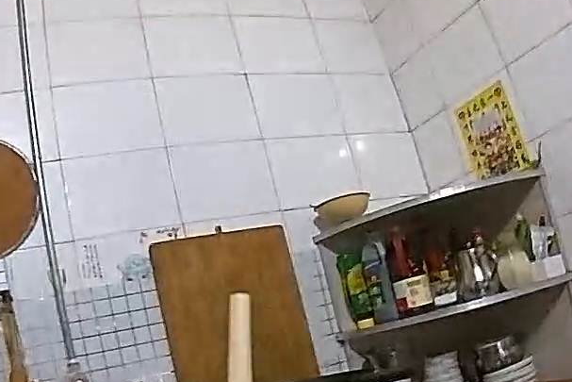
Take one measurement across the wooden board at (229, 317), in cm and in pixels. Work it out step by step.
Physical size ≈ 41.9 cm
Opposite edges: (167, 332), (301, 301)
Apparent size = √((301 − 167)² + (332 − 301)²) = 138 px
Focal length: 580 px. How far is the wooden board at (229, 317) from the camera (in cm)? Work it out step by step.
Distance from the camera = focal length × physical size ÷ apparent size = 580 × 41.9 ÷ 138 = 176.1 cm
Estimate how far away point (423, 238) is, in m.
1.71
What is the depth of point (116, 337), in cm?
157.0
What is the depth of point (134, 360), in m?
1.57
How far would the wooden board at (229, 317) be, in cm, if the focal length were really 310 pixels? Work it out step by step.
Distance from the camera = focal length × physical size ÷ apparent size = 310 × 41.9 ÷ 138 = 94.1 cm
